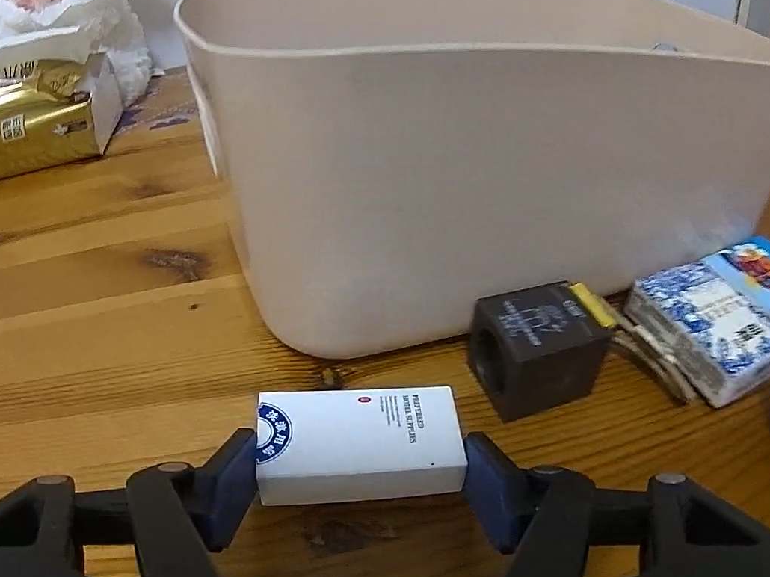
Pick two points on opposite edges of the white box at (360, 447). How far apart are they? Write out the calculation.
Real size: about 3.0 cm
Endpoints: (358, 390), (362, 499)
Apparent size = sqrt((362 - 358)^2 + (499 - 390)^2) = 109 px
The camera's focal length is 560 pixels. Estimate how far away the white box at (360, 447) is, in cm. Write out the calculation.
Depth = focal length * real size / apparent size = 560 * 3.0 / 109 = 15.4 cm
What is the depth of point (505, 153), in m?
0.155
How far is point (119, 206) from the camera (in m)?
0.317
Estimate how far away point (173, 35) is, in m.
0.541
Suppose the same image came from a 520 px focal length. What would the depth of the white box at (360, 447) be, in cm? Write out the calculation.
Depth = focal length * real size / apparent size = 520 * 3.0 / 109 = 14.3 cm
